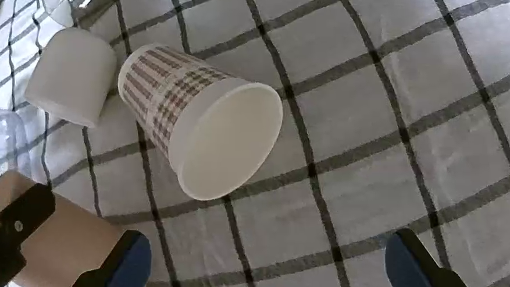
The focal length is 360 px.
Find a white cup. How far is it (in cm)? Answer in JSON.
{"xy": [215, 125], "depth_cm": 17.4}
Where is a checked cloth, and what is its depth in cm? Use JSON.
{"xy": [460, 102], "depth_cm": 19.0}
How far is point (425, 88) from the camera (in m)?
0.198
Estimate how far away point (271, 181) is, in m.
0.220
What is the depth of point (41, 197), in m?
0.158
